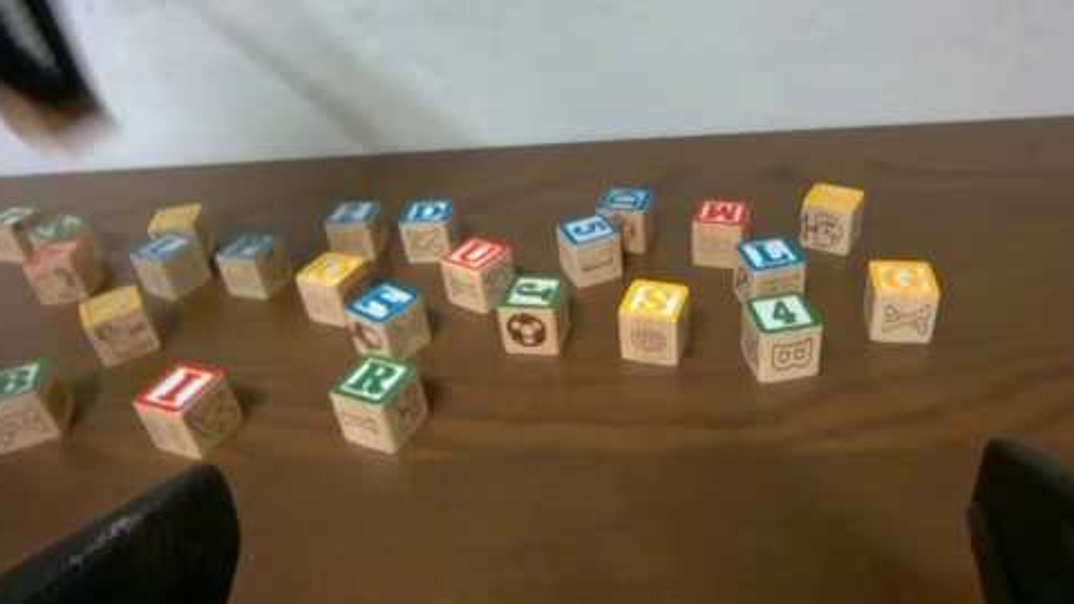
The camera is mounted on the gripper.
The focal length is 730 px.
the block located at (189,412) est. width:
4.4 cm
